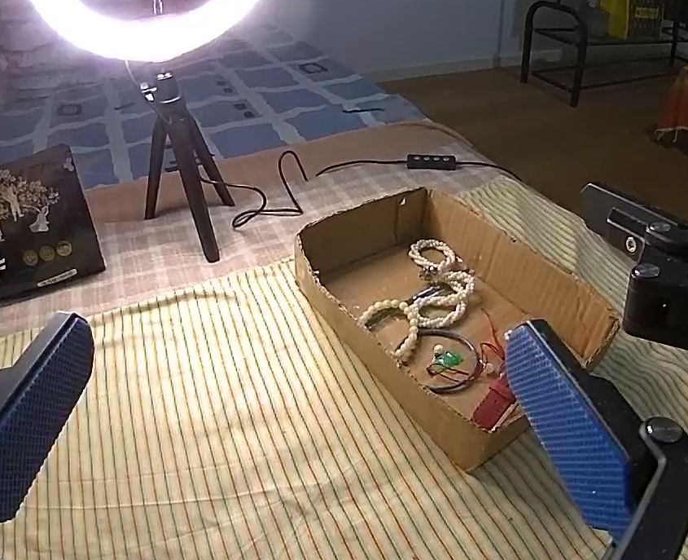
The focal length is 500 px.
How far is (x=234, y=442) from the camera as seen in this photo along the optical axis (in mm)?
360

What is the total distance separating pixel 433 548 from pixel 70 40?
50.3 centimetres

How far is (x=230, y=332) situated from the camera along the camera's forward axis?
0.448 meters

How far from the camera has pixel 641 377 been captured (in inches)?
15.17

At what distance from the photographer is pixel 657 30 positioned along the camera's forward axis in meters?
1.882

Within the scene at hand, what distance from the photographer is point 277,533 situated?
1.000 feet

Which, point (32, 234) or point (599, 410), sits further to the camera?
point (32, 234)

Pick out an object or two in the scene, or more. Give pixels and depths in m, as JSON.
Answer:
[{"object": "box", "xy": [537, 266], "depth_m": 0.434}]

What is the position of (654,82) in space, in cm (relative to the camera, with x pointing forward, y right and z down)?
(208.5, 163.4, -90.6)

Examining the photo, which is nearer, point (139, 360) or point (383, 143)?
point (139, 360)

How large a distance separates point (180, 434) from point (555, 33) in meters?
2.063

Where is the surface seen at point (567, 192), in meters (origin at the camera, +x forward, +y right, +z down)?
(1.313, 0.637, -0.220)

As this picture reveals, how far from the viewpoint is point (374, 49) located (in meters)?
1.896

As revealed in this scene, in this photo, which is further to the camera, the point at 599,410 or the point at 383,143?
the point at 383,143

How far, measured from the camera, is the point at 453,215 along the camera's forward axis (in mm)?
505

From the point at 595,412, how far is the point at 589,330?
14.04 inches

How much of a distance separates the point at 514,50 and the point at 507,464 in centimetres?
231.0

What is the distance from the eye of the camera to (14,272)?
1.456 feet
